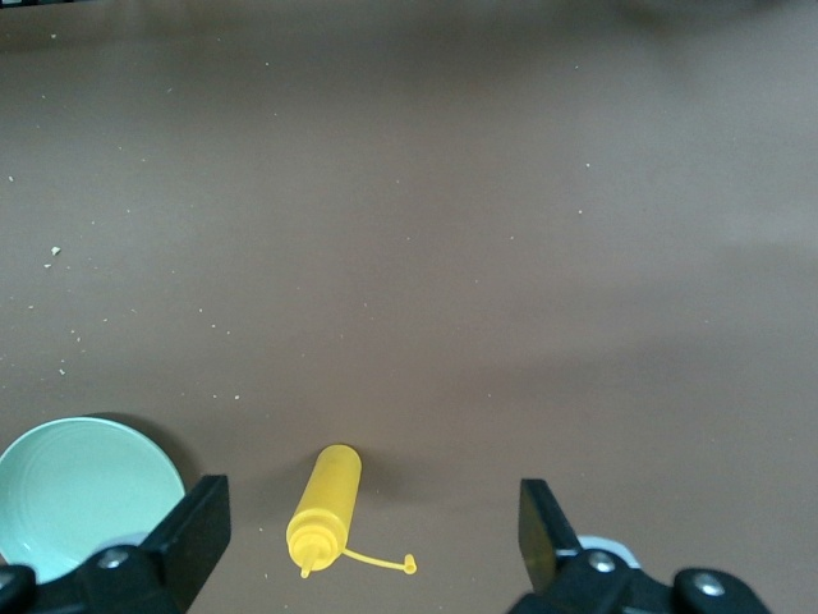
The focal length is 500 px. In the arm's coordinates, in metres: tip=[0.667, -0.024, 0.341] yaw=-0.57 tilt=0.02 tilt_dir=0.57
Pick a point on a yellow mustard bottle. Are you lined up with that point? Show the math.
Yellow mustard bottle: at (322, 518)
Going straight down, the gripper lands at: (395, 335)
Offset right in the image ≈ -0.057 m
Offset up in the image ≈ -0.124 m
Image right, in the arm's axes = (cos(yaw), sin(yaw)) = (cos(-0.57), sin(-0.57)) = (0.842, -0.540)
Image up, in the arm's axes = (-sin(yaw), cos(yaw)) = (0.540, 0.842)
Move = offset right × image right + offset up × image up = -0.057 × (0.842, -0.540) + (-0.124) × (0.540, 0.842) = (-0.115, -0.074) m
Goal = tip + move = (0.667, -0.024) + (-0.115, -0.074) = (0.552, -0.098) m
Length of the move = √((-0.115)² + (-0.074)²) = 0.137 m
Lined up (within 0.02 m)? 0.137 ≥ 0.02, so no
